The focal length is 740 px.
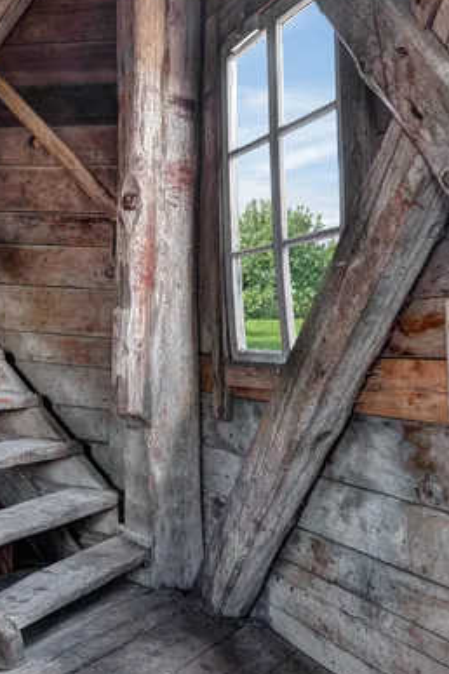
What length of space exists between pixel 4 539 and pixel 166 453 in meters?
0.57

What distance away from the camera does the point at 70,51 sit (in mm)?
2976

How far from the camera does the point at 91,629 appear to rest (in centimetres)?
226

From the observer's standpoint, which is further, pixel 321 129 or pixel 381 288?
pixel 321 129

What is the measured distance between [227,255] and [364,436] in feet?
2.91

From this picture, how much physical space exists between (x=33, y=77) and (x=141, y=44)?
864mm

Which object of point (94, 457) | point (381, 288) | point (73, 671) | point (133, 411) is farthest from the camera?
point (94, 457)

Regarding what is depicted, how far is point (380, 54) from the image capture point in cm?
150

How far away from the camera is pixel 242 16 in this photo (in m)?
2.33

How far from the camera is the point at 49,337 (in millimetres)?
3008

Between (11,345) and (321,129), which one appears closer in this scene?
(321,129)

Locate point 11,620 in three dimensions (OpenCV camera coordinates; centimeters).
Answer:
(-59, 78, 206)

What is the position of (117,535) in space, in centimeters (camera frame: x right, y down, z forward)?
(-38, 71, 267)

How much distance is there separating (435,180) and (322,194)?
56 cm

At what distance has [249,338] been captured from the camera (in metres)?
2.43

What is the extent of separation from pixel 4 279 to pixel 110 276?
511 mm

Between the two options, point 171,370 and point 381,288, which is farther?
point 171,370

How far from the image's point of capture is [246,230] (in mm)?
2458

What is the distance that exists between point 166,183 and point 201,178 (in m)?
0.17

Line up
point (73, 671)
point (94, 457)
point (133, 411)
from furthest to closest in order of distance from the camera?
point (94, 457) > point (133, 411) > point (73, 671)

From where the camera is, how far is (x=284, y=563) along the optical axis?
216 cm

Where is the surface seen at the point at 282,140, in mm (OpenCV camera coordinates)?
(175, -590, 2195)

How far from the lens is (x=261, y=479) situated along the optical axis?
204 cm
